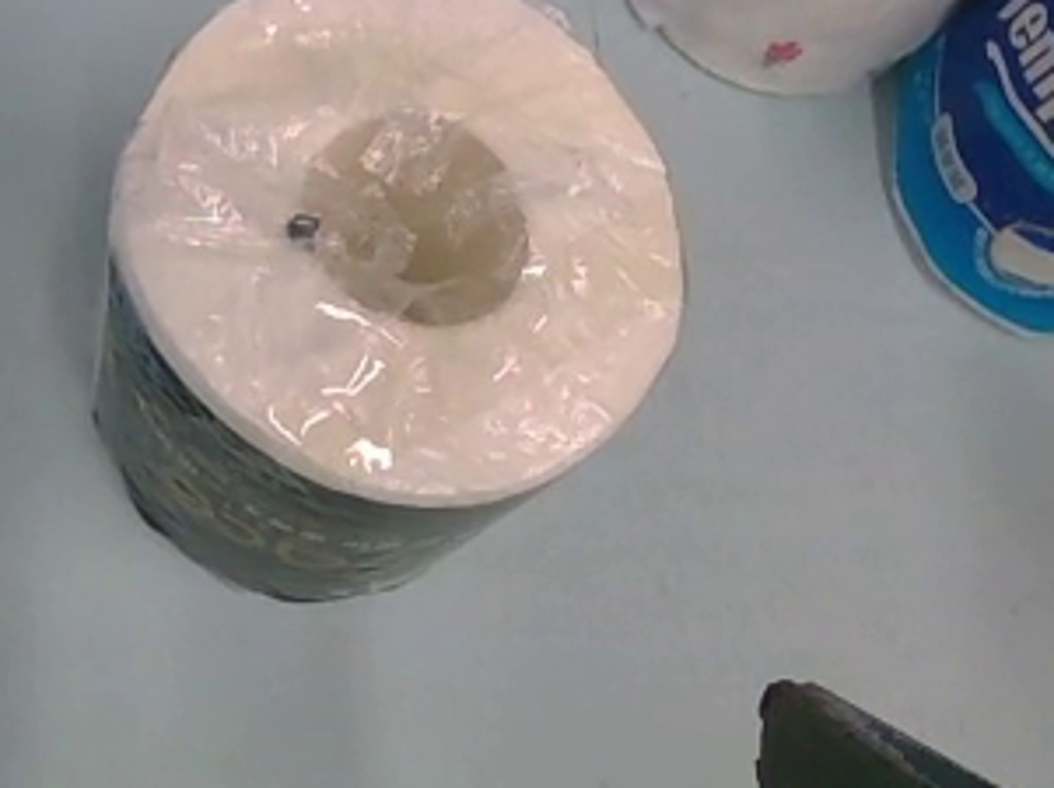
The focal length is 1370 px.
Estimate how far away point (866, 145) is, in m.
0.383
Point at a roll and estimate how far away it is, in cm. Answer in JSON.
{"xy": [397, 236], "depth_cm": 23.1}
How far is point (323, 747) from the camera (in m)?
0.310
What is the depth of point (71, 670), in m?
0.301
